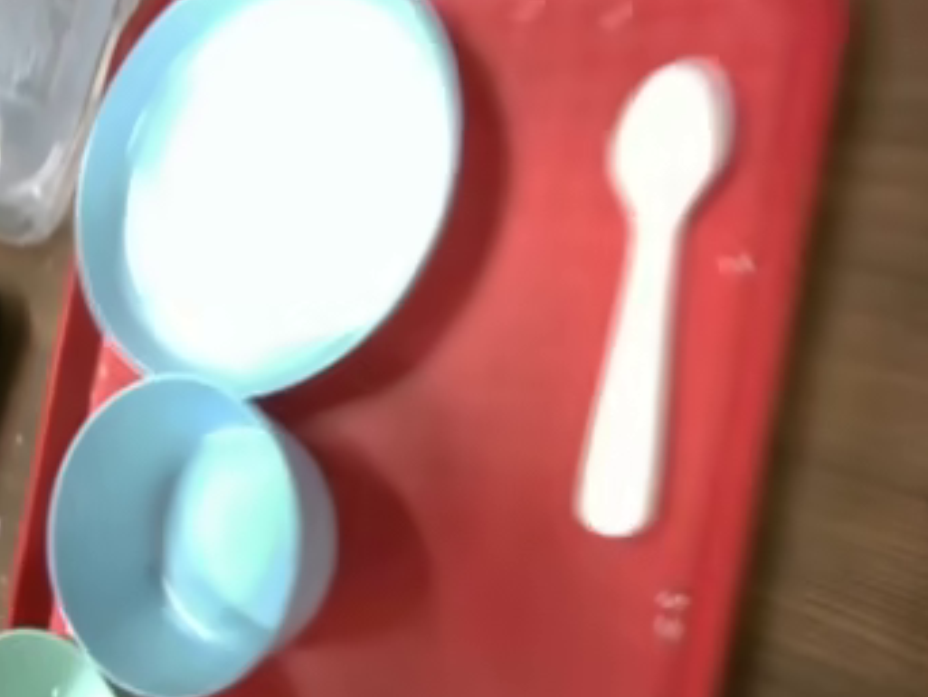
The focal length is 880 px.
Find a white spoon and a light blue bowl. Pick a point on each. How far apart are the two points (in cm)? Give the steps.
White spoon: pixel (677, 120), depth ~ 28.8 cm
Light blue bowl: pixel (194, 511), depth ~ 37.2 cm
Gap across the image ~ 22.1 cm
Depth gap = 37.2 - 28.8 = 8.4 cm
Straight-line distance = sqrt(gap across the image**2 + depth gap**2) = sqrt(22.1**2 + 8.4**2) = 23.6 cm
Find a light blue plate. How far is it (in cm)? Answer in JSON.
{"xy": [272, 150], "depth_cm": 36.6}
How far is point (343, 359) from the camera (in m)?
0.345
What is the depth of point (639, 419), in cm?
28.6
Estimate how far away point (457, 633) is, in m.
0.314
